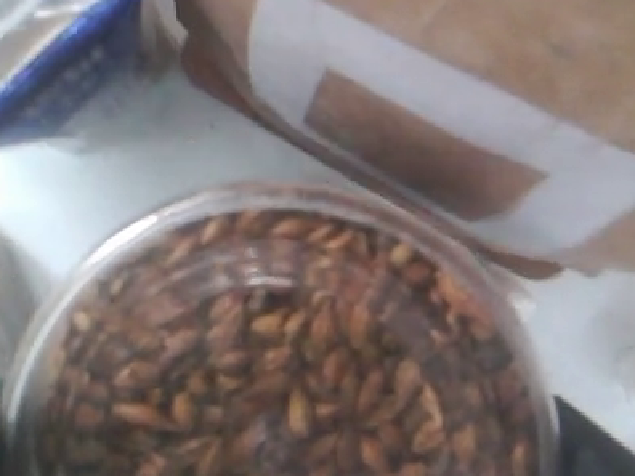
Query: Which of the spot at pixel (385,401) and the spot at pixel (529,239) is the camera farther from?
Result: The spot at pixel (529,239)
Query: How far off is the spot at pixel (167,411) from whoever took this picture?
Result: 9.4 cm
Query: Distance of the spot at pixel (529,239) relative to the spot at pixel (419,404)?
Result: 6.5 cm
